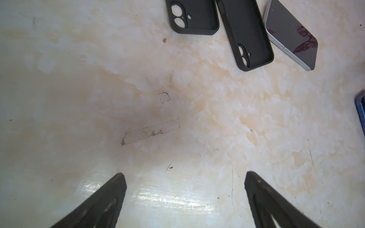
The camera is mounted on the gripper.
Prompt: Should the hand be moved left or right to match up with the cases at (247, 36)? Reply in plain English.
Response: For alignment with the cases at (247, 36), the direction of travel is right.

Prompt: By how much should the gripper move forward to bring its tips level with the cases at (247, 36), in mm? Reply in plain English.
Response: Along the gripper's pointing direction, the cases at (247, 36) lies ahead of the fingertips by 174 millimetres.

